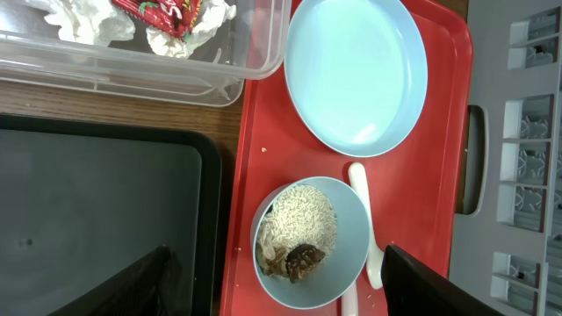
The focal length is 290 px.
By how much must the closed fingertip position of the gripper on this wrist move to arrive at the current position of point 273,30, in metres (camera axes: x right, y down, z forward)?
(-0.004, -0.112, 0.078)

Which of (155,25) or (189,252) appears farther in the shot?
(189,252)

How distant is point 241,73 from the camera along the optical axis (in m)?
0.16

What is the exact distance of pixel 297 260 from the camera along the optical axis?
26.9 centimetres

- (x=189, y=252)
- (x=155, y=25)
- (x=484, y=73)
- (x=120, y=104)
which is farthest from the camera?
(x=484, y=73)

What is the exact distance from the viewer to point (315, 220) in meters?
0.29

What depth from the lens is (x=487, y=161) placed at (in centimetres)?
36.1

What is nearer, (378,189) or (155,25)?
(155,25)

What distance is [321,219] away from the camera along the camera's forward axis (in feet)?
0.96

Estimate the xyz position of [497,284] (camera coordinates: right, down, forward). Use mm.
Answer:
(270, 158, 353)

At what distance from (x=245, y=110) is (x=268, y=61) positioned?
0.10m

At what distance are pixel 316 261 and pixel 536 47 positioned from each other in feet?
1.14

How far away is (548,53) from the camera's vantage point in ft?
1.03

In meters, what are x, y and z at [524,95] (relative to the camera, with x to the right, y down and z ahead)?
(0.284, -0.074, 0.329)

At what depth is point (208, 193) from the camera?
24.6 cm

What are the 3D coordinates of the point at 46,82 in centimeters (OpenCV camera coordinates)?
(-17.4, -5.7, 20.8)

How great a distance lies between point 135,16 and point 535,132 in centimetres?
41.9

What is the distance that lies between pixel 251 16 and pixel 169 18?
0.08 m

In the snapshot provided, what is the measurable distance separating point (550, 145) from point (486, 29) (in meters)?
0.16

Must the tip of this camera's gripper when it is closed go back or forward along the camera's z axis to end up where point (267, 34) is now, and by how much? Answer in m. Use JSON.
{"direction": "forward", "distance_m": 0.083}

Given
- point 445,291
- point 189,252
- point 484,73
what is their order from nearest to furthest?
1. point 445,291
2. point 189,252
3. point 484,73

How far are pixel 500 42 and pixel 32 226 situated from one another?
1.683 ft

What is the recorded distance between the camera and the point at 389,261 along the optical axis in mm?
90

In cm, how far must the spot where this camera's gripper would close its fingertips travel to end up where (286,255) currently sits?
18.3

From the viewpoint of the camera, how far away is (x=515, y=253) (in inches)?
13.20

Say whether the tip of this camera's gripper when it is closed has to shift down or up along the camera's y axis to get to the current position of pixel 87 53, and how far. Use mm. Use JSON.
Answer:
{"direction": "up", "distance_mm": 85}

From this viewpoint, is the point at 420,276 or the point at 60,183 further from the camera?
the point at 60,183
